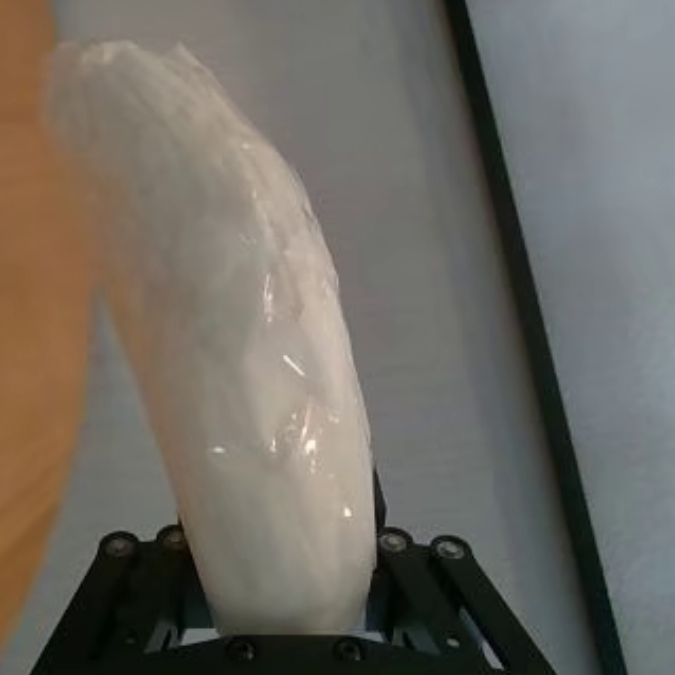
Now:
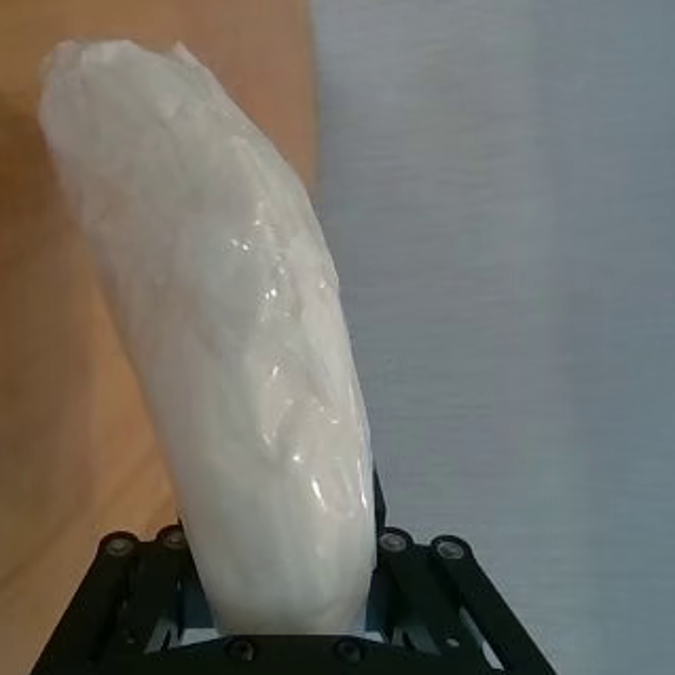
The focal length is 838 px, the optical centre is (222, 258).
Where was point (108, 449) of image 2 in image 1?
out of view
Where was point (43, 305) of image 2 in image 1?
out of view
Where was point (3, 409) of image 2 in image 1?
out of view
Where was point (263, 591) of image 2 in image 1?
moved
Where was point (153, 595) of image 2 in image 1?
on the gripper
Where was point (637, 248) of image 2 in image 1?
[382, 417]
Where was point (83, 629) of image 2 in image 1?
on the gripper
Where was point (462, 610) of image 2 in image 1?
on the gripper
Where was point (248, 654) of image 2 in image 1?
on the gripper
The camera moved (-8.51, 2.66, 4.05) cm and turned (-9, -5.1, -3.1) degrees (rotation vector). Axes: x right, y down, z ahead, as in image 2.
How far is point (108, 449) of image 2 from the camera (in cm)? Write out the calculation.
Same point in image 1: out of view, so can't triangulate
Estimated depth: about 22.0 cm
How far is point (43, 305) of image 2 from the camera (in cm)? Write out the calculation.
Same point in image 1: out of view, so can't triangulate
Estimated depth: about 20.0 cm
